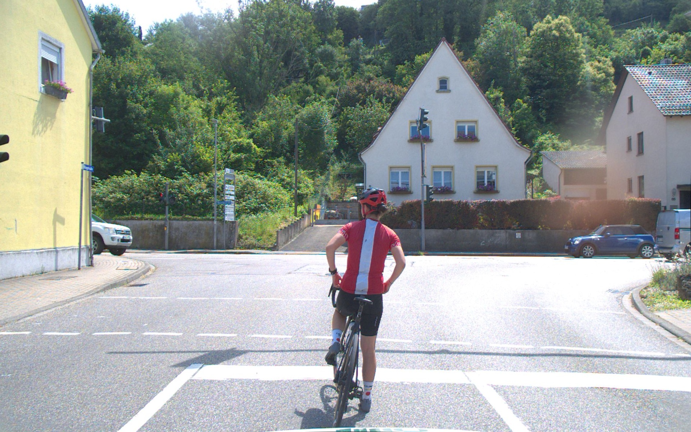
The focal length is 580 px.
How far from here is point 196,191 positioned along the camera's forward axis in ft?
105

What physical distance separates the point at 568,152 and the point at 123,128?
3823cm

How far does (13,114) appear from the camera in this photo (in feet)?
43.9

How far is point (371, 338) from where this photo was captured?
14.8ft

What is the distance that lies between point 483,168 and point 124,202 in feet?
68.6

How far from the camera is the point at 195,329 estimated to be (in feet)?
25.6

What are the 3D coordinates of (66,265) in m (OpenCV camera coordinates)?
(-7.65, 1.37, 15.63)

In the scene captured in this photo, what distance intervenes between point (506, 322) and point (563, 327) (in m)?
0.84

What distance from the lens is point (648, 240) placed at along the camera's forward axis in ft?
74.9

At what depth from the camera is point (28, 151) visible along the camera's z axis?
14.0 m

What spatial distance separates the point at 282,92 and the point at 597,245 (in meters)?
47.4

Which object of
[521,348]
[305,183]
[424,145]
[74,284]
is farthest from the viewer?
[305,183]

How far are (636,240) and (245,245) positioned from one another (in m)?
18.7

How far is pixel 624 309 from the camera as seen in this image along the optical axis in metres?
9.98

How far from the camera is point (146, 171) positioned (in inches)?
1608

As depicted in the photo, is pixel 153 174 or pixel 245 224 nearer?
pixel 245 224

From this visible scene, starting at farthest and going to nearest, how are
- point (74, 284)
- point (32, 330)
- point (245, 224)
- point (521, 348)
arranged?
1. point (245, 224)
2. point (74, 284)
3. point (32, 330)
4. point (521, 348)

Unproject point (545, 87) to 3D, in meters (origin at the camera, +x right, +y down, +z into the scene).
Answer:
(25.50, -15.68, 76.38)

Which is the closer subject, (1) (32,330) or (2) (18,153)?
(1) (32,330)

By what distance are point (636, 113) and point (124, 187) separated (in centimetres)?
3266

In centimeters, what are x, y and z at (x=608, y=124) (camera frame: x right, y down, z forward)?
(1915, -627, 4323)

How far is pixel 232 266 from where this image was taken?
58.1ft

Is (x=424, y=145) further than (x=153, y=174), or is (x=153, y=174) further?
(x=153, y=174)
